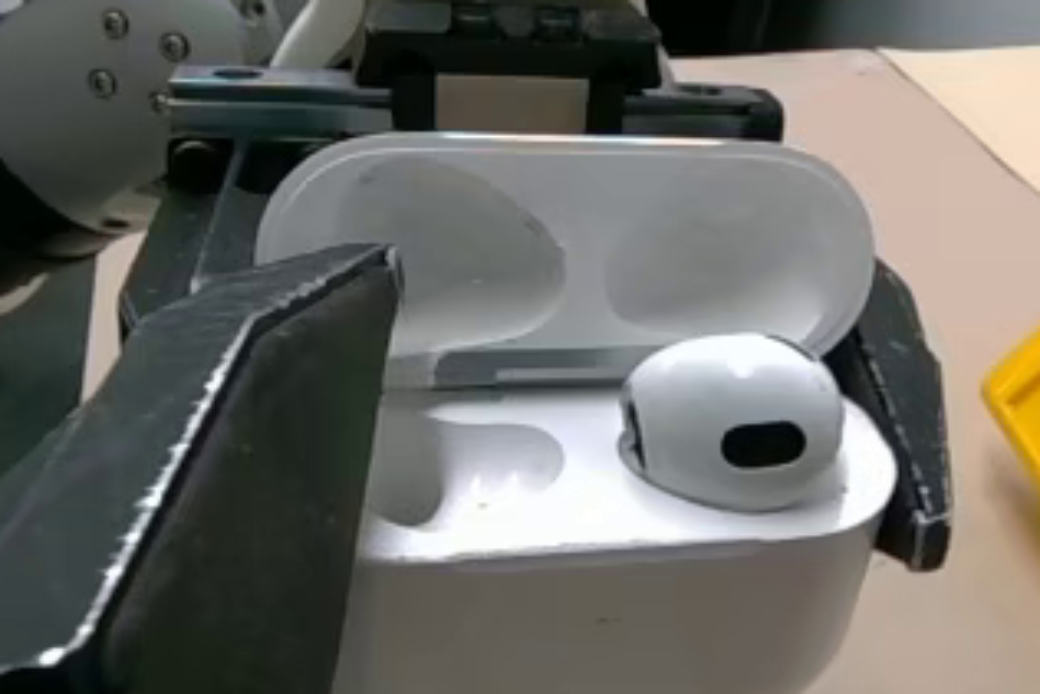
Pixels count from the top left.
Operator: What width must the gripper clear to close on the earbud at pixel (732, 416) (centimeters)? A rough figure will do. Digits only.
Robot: 2
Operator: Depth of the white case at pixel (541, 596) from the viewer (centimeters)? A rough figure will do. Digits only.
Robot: 11
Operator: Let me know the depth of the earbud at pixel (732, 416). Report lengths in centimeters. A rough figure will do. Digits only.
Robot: 11
